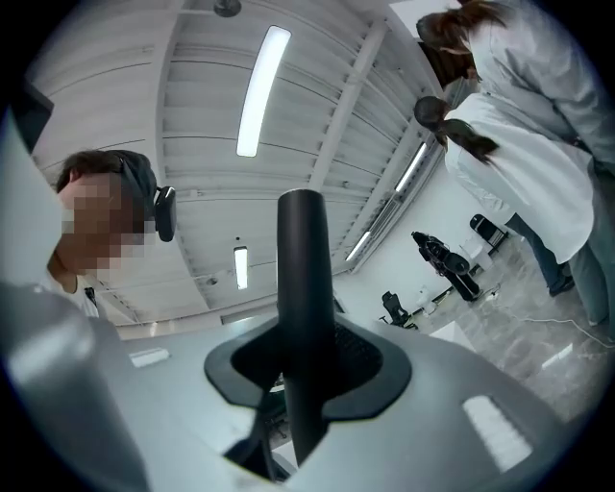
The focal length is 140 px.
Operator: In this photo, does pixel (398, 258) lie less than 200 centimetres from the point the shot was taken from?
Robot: No
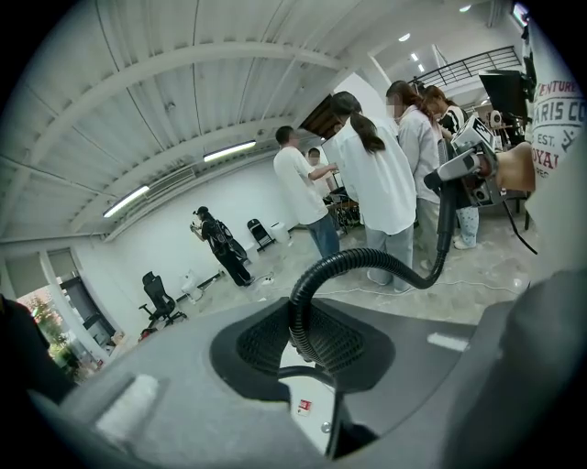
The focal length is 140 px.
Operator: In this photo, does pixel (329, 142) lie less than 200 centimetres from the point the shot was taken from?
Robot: No
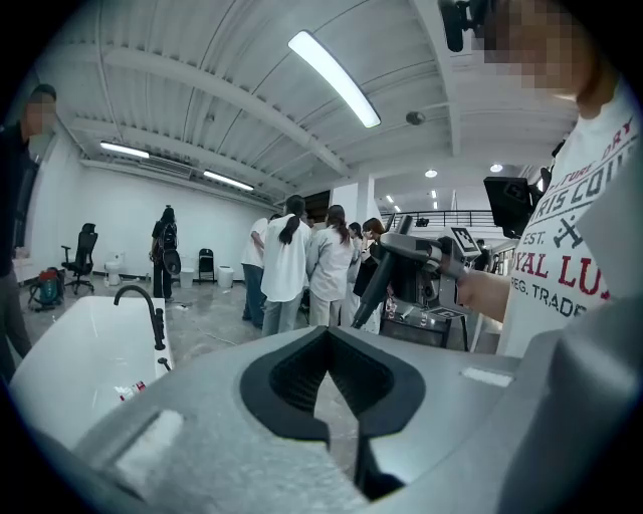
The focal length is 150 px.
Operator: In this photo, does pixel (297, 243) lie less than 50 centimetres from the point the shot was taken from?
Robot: No
